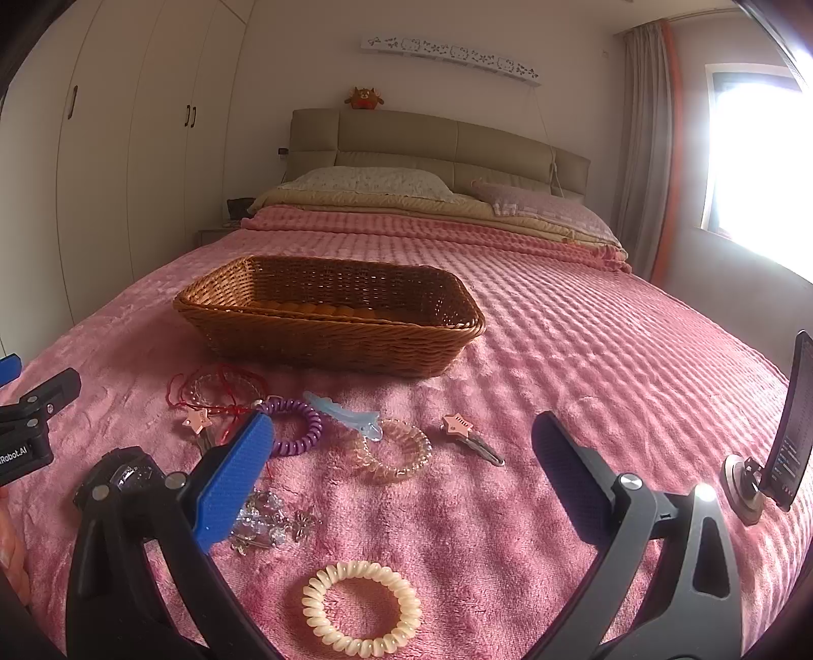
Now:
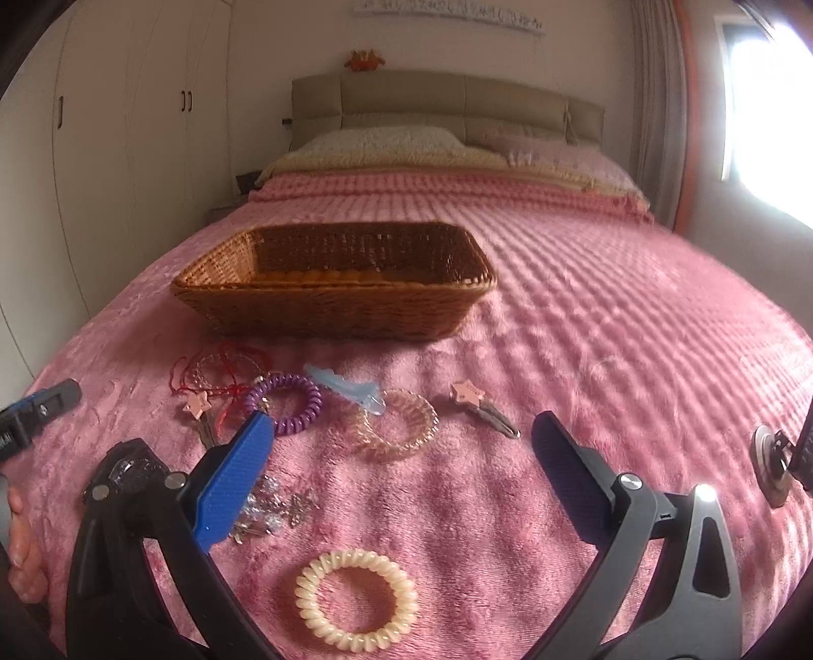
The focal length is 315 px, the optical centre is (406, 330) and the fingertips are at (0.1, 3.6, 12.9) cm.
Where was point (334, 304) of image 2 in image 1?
[336, 338]
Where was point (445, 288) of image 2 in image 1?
[440, 329]
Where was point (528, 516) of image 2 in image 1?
[516, 532]
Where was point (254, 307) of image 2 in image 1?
[257, 333]
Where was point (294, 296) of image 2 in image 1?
[299, 326]
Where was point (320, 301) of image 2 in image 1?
[323, 334]
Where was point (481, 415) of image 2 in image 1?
[469, 445]
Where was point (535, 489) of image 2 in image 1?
[520, 509]
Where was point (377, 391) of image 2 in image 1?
[376, 419]
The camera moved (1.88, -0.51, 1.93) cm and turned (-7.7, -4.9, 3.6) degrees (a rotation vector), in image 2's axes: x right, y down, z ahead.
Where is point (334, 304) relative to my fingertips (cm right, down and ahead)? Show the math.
Same point in image 1: (336, 338)
Lens distortion: small
Without the rotation = (336, 338) rotated by (7.7, 4.9, -3.6) degrees = (363, 299)
Disparity in x = 363 - 334 = 29 px
Pixels from centre = 363 - 406 = -43 px
Depth = (focal length · move right - pixels from centre · move ahead) / disparity = (315 · 1.88 - (-43) · 1.93) / 29 = (592.2 - (-82.99)) / 29 = 675.19 / 29 = 23.3 cm
Right of the camera = (x - centre x) · depth / focal length = (334 - 406) · 23.3 / 315 = -5.3 cm
Down from the camera = (y - centre y) · depth / focal length = (304 - 330) · 23.3 / 315 = -1.9 cm
From the fingertips = (right, down, depth) - fingertips = (-5.3, -1.9, 23.3) - (0.1, 3.6, 12.9) = (-5.4, -5.5, 10.4) cm
Between the fingers? no
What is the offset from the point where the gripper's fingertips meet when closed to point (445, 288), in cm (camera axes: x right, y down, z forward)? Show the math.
Same point in image 1: (440, 329)
Lens distortion: small
Without the rotation = (440, 329) rotated by (7.7, 4.9, -3.6) degrees = (467, 283)
Disparity in x = 467 - 445 = 22 px
Pixels from centre = 467 - 406 = 61 px
Depth = (focal length · move right - pixels from centre · move ahead) / disparity = (315 · 1.88 - 61 · 1.93) / 22 = (592.2 - 117.73) / 22 = 474.47 / 22 = 21.6 cm
Right of the camera = (x - centre x) · depth / focal length = (445 - 406) · 21.6 / 315 = 2.7 cm
Down from the camera = (y - centre y) · depth / focal length = (288 - 330) · 21.6 / 315 = -2.9 cm
From the fingertips = (right, down, depth) - fingertips = (2.7, -2.9, 21.6) - (0.1, 3.6, 12.9) = (2.6, -6.5, 8.7) cm
Between the fingers? no
